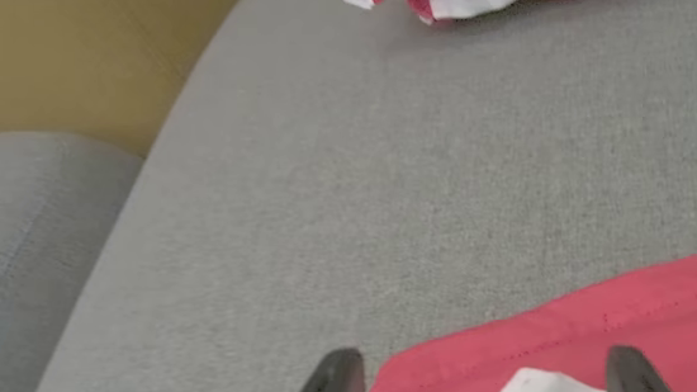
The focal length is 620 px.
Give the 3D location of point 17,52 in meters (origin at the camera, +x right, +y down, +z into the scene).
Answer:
(-0.248, -0.105, 0.553)

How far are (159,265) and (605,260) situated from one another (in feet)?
0.645

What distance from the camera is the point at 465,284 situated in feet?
0.667

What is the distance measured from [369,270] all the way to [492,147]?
2.76 inches

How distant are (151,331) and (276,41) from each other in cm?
20.2

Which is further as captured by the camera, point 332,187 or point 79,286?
point 79,286

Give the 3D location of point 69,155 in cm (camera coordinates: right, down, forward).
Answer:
(-19.4, -2.5, 49.6)

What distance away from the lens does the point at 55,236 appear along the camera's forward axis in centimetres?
44.4

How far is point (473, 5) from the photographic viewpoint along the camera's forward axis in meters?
0.293

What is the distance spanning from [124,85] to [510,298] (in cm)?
45.0

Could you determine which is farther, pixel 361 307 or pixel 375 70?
pixel 375 70

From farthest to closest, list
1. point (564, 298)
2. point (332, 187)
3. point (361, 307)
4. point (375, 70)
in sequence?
point (375, 70)
point (332, 187)
point (361, 307)
point (564, 298)

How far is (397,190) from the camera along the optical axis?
0.823 ft

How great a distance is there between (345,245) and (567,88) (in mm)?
111

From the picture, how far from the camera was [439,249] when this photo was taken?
0.220 m

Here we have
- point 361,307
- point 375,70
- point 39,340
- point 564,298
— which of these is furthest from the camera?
point 39,340

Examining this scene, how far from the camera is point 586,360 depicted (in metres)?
0.158

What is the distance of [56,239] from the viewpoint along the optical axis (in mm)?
444

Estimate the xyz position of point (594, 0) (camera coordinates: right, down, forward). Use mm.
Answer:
(114, -92, 290)

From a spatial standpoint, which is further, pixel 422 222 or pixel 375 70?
pixel 375 70

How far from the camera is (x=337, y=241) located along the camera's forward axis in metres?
0.246

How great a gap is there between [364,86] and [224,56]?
14.6 centimetres

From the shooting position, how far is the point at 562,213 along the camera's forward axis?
8.18 inches
